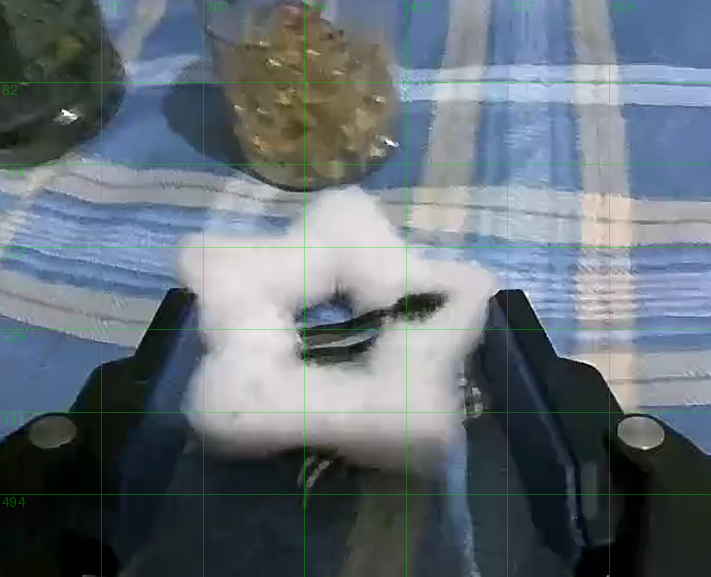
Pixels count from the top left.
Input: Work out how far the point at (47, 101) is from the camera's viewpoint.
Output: 0.16 m
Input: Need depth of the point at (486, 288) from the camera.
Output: 0.12 m
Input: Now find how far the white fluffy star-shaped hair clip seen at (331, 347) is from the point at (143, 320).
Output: 0.05 m
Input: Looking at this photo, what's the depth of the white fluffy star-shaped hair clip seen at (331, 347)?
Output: 0.12 m
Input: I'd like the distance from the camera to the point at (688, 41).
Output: 0.16 m
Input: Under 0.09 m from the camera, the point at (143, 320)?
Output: no
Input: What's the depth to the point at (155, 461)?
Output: 0.09 m
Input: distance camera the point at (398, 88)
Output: 0.15 m
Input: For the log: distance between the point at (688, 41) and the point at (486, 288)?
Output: 0.11 m
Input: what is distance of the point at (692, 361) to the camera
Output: 0.12 m
